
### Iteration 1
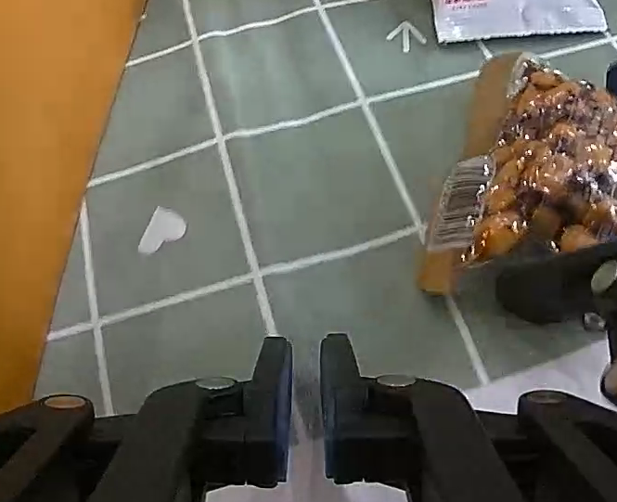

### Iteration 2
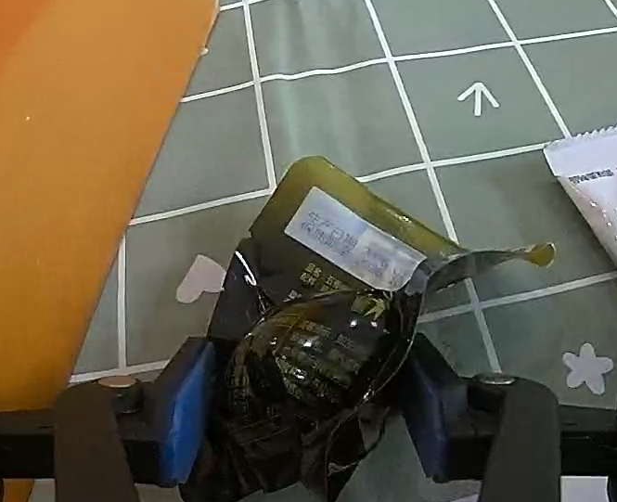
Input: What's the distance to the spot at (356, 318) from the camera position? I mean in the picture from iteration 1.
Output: 17.9 cm.
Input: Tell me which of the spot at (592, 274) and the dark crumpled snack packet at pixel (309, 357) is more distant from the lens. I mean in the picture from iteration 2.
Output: The spot at (592, 274).
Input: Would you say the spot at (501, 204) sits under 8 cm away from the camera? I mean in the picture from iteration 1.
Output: Nope.
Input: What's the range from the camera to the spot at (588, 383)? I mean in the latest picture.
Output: 16.1 cm.
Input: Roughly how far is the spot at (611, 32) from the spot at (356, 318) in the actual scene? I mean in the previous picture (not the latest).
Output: 14.0 cm.
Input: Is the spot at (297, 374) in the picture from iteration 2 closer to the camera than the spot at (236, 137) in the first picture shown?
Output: Yep.
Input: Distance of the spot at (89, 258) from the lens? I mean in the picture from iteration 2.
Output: 18.1 cm.
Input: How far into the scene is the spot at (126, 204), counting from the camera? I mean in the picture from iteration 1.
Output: 20.5 cm.
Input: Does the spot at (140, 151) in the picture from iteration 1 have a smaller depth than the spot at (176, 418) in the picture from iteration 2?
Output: Nope.
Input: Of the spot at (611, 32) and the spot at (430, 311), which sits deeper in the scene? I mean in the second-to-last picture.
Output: The spot at (611, 32).
